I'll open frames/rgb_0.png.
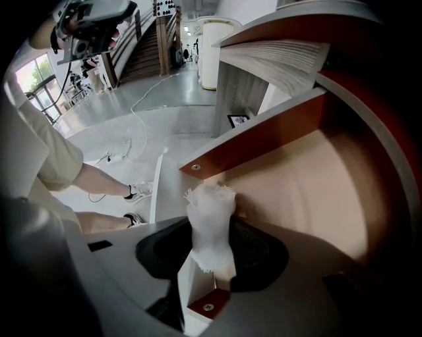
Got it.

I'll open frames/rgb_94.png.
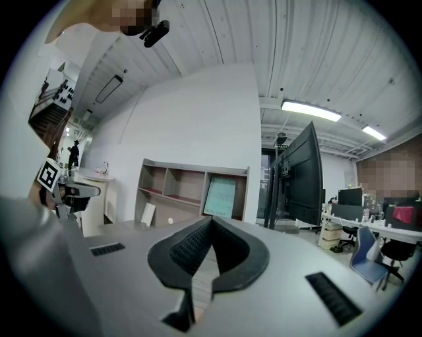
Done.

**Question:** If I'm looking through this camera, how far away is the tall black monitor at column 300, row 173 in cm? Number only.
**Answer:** 65.0

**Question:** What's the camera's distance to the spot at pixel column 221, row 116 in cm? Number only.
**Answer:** 82.6

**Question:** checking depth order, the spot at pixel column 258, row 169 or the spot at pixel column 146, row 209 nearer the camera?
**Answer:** spot at pixel column 258, row 169

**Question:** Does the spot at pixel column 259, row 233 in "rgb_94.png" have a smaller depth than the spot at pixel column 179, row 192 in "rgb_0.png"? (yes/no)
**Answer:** Yes.

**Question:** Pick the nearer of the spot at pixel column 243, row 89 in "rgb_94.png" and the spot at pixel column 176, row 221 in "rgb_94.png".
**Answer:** spot at pixel column 176, row 221 in "rgb_94.png"

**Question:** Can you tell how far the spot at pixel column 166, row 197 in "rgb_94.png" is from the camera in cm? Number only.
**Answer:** 65.5

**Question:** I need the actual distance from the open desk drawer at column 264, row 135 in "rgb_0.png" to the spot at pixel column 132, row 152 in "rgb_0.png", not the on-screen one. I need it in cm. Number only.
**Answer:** 105.3

